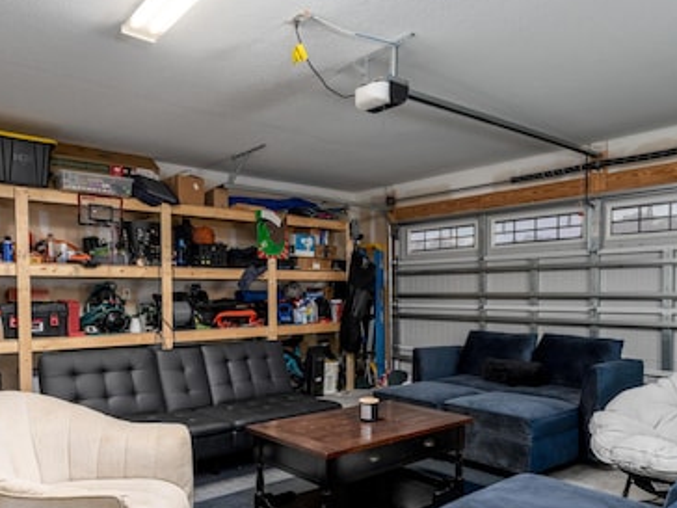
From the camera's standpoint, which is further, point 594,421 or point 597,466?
point 597,466

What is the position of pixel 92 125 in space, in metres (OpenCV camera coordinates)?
(-2.04, -1.04, 4.51)

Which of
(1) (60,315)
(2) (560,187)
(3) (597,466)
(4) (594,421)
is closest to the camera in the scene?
(4) (594,421)

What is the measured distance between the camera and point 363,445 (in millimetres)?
2522

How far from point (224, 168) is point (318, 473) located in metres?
4.31

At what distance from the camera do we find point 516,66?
3532 millimetres

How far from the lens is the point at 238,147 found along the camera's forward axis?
17.4ft

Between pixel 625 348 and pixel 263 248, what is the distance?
11.9 ft

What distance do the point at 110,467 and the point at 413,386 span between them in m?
2.73

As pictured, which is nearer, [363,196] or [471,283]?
[471,283]

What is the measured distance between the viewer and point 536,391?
13.9 ft

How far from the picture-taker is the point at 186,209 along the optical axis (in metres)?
5.27

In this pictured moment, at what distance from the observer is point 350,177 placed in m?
6.75

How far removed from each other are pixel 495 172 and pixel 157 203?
3.58 metres

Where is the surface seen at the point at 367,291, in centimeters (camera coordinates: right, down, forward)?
(34, 47, 662)

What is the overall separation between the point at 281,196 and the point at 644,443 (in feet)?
16.8

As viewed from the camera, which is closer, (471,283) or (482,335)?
(482,335)

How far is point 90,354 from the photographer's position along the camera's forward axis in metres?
3.72

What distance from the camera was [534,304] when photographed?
5589 mm

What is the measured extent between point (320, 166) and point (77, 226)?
2.59m

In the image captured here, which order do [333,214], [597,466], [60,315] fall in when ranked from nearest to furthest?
1. [597,466]
2. [60,315]
3. [333,214]

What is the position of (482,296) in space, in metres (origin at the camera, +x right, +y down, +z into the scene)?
(1.56, 0.49, 6.00)

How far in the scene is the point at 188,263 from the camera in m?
5.43
